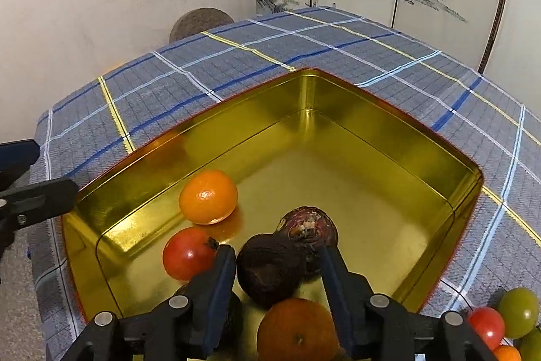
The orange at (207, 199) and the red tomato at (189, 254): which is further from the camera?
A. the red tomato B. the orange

B

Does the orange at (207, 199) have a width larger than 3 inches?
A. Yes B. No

B

